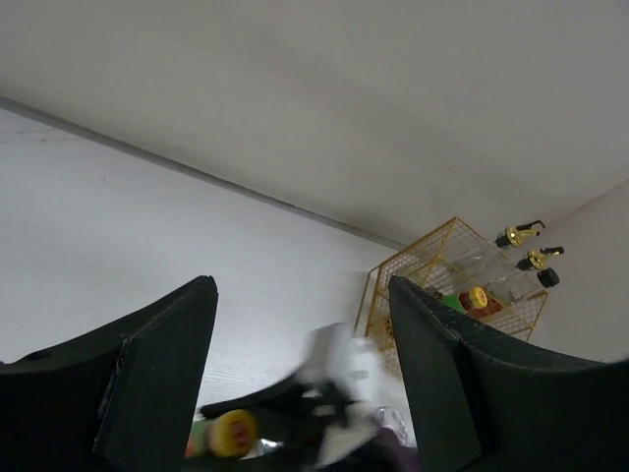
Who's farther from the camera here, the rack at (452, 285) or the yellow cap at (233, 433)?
the rack
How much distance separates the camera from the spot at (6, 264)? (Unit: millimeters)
about 462 millimeters
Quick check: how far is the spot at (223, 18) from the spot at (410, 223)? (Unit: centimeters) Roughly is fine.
about 58 centimeters
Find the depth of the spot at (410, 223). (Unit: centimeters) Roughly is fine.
about 89 centimeters
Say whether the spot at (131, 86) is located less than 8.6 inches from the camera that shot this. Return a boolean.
false
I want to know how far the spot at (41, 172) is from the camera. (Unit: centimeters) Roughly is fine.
about 53 centimeters
